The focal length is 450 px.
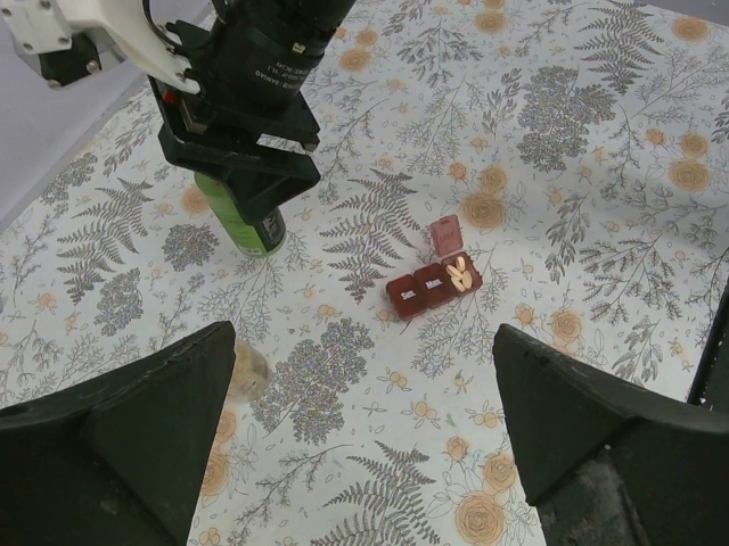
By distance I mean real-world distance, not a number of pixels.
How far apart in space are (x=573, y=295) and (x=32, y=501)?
440 mm

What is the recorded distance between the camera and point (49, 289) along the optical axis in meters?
0.474

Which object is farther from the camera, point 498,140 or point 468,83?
point 468,83

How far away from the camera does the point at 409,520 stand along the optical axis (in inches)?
14.40

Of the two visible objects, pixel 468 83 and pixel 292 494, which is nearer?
pixel 292 494

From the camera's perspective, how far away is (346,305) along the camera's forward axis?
441mm

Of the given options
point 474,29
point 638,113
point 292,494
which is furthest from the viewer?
point 474,29

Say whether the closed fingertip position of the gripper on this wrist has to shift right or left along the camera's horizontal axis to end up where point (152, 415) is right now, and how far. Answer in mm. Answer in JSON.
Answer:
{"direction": "left", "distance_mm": 44}

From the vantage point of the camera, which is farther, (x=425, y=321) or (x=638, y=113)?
(x=638, y=113)

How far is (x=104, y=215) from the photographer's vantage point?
505 millimetres

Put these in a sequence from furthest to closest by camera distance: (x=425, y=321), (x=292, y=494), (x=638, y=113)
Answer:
1. (x=638, y=113)
2. (x=425, y=321)
3. (x=292, y=494)

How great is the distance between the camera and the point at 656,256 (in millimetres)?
434

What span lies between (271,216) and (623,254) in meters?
0.342

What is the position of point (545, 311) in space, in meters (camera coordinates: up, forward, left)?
(-0.032, 0.423, -0.171)

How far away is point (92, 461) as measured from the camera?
0.242 ft

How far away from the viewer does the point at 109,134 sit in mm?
549

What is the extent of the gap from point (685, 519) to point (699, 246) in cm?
47.2

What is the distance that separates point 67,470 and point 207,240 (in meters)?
0.437

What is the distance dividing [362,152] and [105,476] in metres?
0.467

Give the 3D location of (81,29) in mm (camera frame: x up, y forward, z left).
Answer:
(109, 192, 124)

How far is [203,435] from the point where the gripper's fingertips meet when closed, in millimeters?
56

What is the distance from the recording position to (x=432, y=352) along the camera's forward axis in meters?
0.417

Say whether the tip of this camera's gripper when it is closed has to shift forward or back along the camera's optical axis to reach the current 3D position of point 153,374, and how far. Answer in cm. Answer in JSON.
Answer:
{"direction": "back", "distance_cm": 5.3}

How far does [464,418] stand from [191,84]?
33.0cm

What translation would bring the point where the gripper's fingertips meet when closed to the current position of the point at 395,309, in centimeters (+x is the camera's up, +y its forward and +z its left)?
(-1.1, 26.5, -3.0)

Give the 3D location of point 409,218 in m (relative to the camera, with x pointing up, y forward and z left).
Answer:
(0.062, 0.471, -0.046)

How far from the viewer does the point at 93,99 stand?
1.832ft
